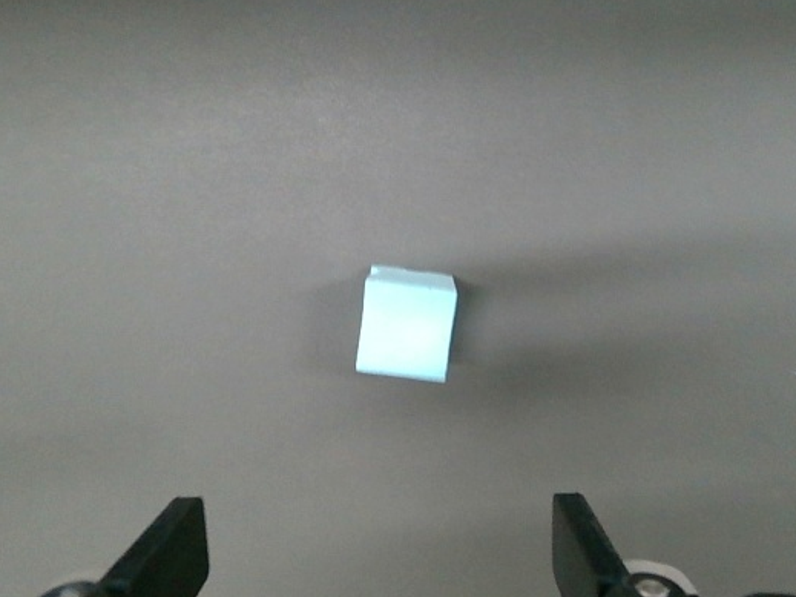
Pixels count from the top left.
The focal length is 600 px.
**How far does the camera sit from the blue cube near <410, 326>, in centimetres? No need to be exact. Don't use digits.**
Thirty-seven centimetres.

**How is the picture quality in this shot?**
The image is a bit soft and grainy, with dim surroundings and a bright, washed-out top on the block.

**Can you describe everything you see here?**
A single pale blue block sits near the middle of a plain grey surface, casting soft shadows on either side. Two black gripper fingers poke in at the bottom corners. Nothing else is lying on the surface.

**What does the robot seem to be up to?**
Probably getting ready to pick up a block

**Work out how much the end effector should move sideways and vertically to point at the blue cube near <410, 326>. Use centimetres. No need to be exact. Don't use digits.**
Right: zero centimetres, then up: three centimetres.

